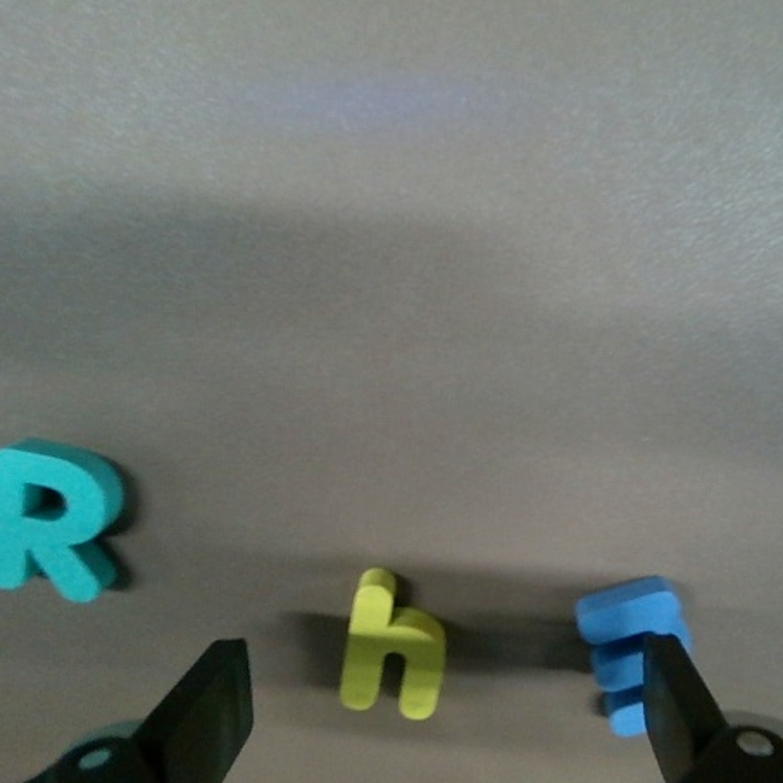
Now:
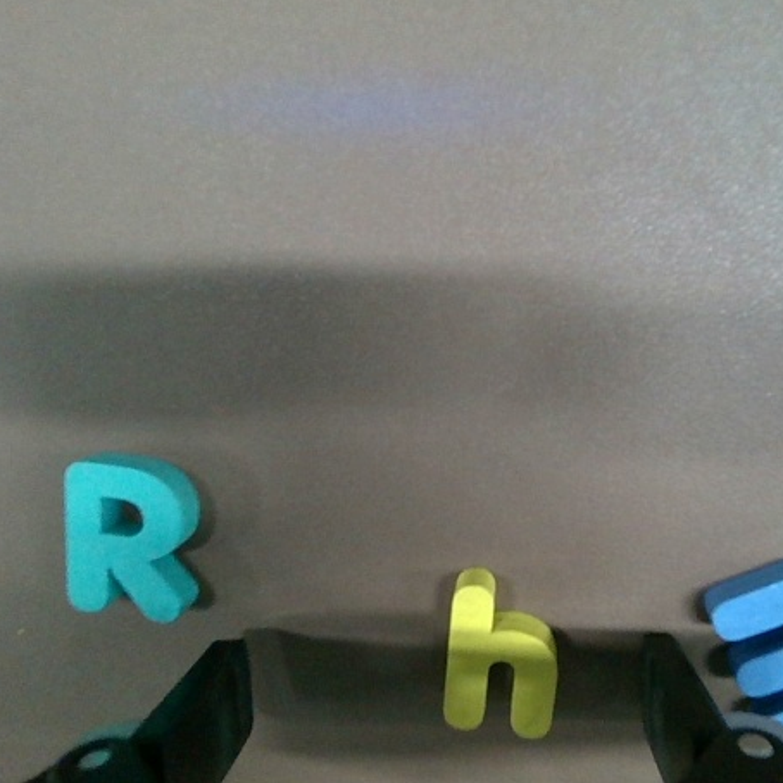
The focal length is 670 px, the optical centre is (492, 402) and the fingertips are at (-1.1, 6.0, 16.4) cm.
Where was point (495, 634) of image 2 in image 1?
[391, 628]
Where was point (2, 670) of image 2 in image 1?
out of view
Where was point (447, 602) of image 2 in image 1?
[349, 595]
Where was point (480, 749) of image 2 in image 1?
[368, 725]
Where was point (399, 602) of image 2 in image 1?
[305, 592]
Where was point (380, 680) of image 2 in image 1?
[280, 660]
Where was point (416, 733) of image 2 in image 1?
[311, 710]
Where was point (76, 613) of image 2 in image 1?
out of view
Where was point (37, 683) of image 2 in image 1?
out of view
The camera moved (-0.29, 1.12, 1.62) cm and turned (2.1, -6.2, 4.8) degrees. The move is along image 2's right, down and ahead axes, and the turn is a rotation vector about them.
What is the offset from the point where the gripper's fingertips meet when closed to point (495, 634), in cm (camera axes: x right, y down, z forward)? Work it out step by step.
In image 1: (391, 628)
Lens distortion: small
Without the rotation = (391, 628) rotated by (-2.1, 6.2, -4.8) degrees = (484, 658)
Disparity in y = 658 − 634 = 24 px
Pixels from centre = 658 − 402 = 256 px
Depth = (focal length × move down − pixels from centre × move ahead) / disparity = (670 × 1.12 − 256 × 1.62) / 24 = (750.4 − 414.72) / 24 = 335.68 / 24 = 14.0 cm
Right of the camera = (x − centre x) × depth / focal length = (495 − 492) × 14.0 / 670 = 0.1 cm
Down from the camera = (y − centre y) × depth / focal length = (634 − 402) × 14.0 / 670 = 4.8 cm
From the fingertips = (right, down, depth) − fingertips = (0.1, 4.8, 14.0) − (-1.1, 6.0, 16.4) = (1.2, -1.2, -2.4) cm
Between the fingers? maybe
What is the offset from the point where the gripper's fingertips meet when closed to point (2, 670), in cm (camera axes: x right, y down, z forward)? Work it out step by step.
In image 1: out of view, so can't triangulate
Depth ≈ 15.8 cm
Right of the camera ≈ -11.7 cm
Down from the camera ≈ 6.4 cm
From the fingertips = (right, down, depth) − fingertips = (-11.7, 6.4, 15.8) − (-1.1, 6.0, 16.4) = (-10.6, 0.4, -0.6) cm
Between the fingers? no
